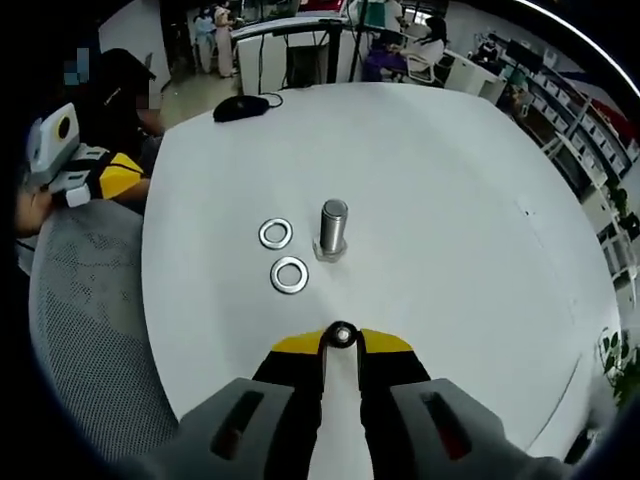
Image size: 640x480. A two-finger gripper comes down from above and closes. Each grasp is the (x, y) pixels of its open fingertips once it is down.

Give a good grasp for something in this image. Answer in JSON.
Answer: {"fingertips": [[309, 232], [355, 231]]}

